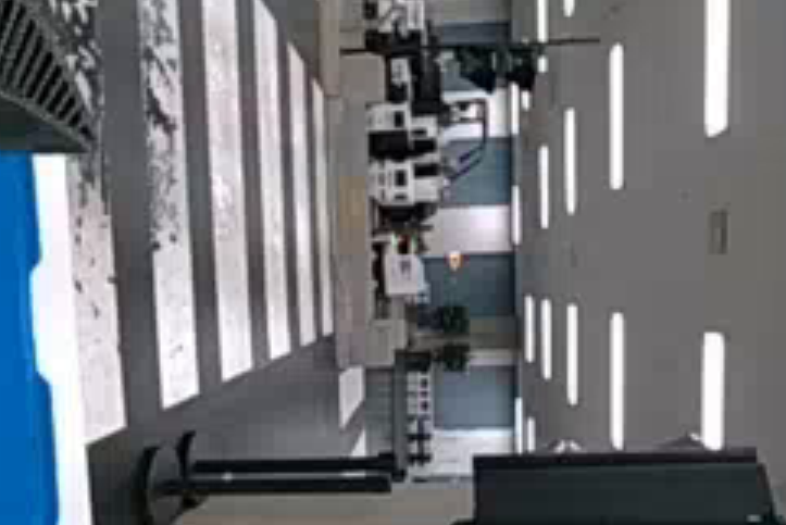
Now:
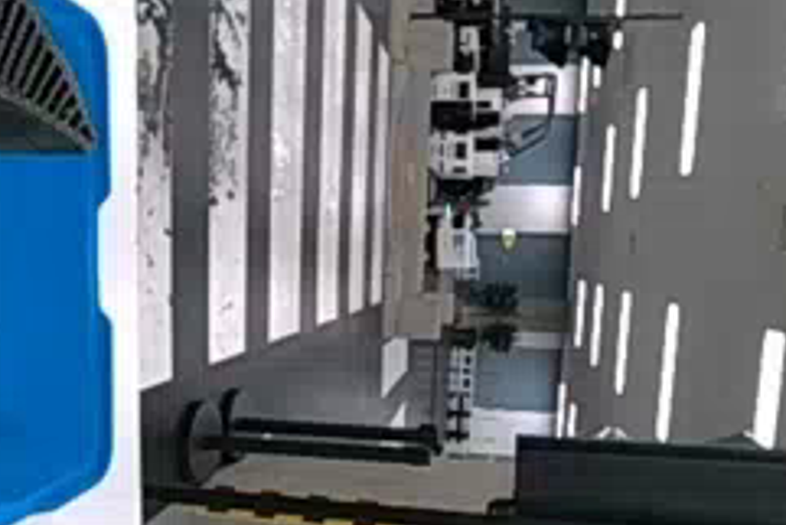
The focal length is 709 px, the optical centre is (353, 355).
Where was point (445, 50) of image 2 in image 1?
[377, 82]
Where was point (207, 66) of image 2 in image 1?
[141, 113]
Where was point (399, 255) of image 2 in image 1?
[348, 285]
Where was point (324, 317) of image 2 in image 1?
[277, 352]
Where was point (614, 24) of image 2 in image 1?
[537, 50]
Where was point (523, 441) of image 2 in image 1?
[479, 462]
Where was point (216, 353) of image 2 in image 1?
[170, 397]
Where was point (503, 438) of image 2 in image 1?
[465, 458]
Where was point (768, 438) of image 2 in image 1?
[716, 438]
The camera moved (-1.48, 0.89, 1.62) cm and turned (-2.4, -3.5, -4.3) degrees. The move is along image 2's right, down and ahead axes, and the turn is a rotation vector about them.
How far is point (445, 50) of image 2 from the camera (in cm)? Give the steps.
Same point in image 1: (377, 82)
Lens distortion: small
Without the rotation = (377, 82) rotated by (2.4, 3.5, 4.3) degrees = (443, 50)
Disparity in x = 443 - 445 = -2 px, too small to triangulate
Depth by eye ≈ 663.7 cm
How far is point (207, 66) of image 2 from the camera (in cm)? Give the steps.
Same point in image 1: (141, 113)
Lens distortion: small
Without the rotation = (141, 113) rotated by (2.4, 3.5, 4.3) degrees = (204, 70)
Disparity in y = 70 - 66 = 4 px, too small to triangulate
Depth by eye ≈ 259.8 cm
